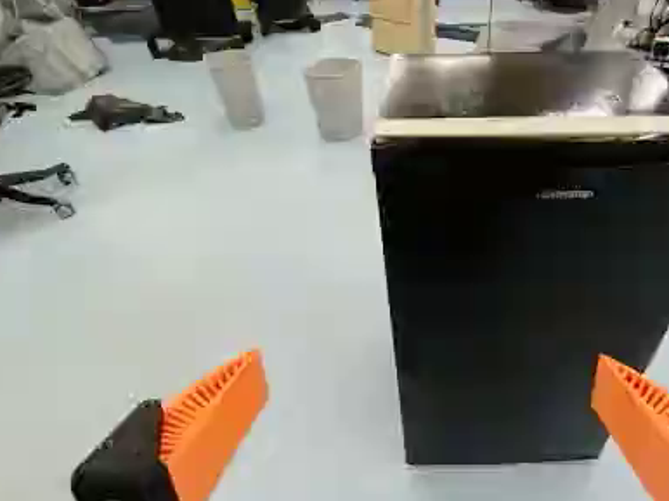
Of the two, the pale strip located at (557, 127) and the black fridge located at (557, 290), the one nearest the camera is the pale strip.
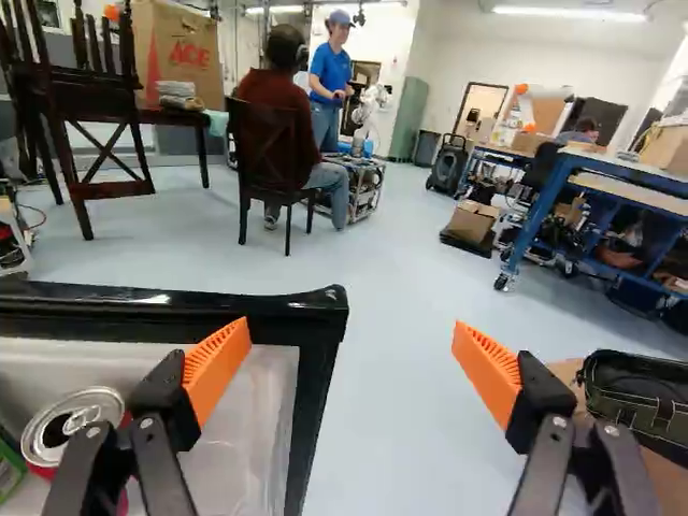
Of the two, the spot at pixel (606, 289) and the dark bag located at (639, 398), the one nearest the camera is the dark bag located at (639, 398).
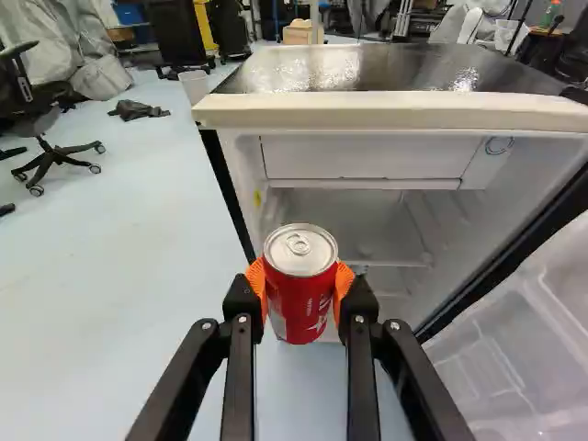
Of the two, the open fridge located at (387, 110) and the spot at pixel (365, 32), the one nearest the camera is the open fridge located at (387, 110).
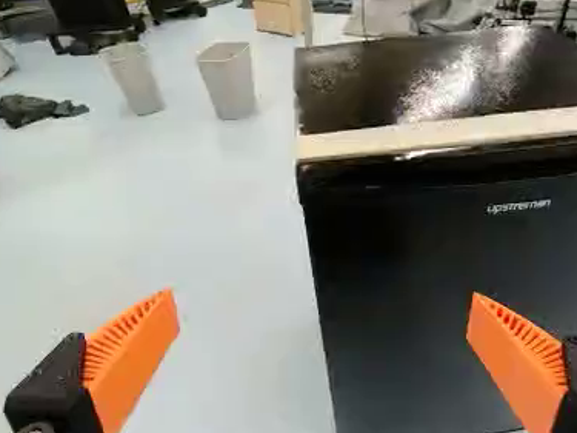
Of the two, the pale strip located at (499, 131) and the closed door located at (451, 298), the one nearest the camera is the pale strip.
